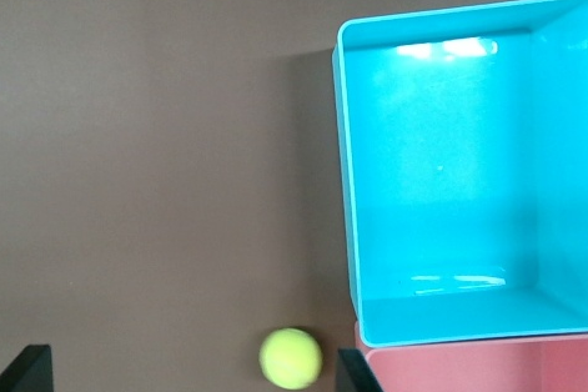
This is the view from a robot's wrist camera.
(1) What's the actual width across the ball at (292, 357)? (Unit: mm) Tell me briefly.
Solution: Around 76 millimeters across.
